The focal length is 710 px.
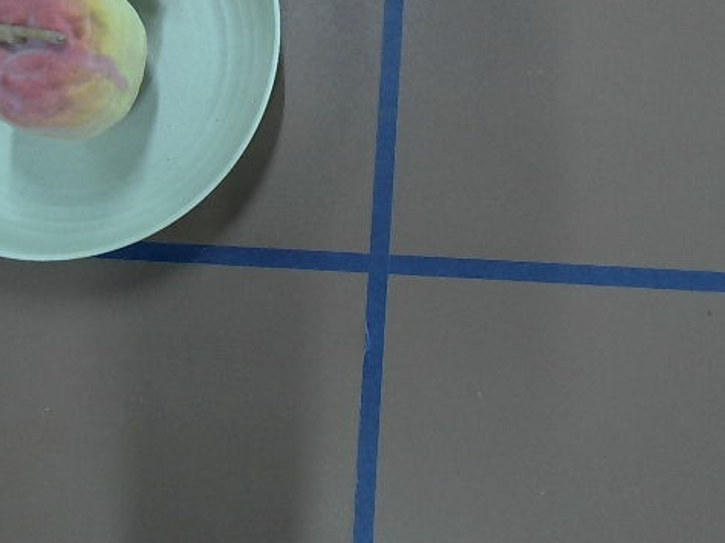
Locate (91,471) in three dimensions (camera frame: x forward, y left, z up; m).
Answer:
(0.363, 0.142, -0.105)

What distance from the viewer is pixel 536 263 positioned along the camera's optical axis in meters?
0.375

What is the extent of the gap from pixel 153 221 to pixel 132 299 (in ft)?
0.156

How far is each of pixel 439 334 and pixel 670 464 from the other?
0.434ft

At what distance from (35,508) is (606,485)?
29.4cm

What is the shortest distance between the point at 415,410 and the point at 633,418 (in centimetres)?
11.1

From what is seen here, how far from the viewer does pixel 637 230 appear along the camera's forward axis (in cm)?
37.7

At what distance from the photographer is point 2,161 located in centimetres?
36.7

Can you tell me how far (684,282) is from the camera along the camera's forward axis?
376 mm

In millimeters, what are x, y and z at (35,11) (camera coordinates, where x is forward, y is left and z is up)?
(300, 144, 115)

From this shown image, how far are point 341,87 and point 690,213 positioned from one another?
193mm

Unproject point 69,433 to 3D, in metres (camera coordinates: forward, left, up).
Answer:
(0.364, 0.154, -0.086)

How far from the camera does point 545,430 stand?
1.212 ft

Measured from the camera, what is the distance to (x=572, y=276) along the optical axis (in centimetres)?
37.5

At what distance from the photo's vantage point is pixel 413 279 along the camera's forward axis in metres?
0.373

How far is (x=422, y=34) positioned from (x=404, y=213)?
98 mm

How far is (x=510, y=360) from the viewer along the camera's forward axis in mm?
371

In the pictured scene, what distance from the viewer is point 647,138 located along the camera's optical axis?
0.380 metres
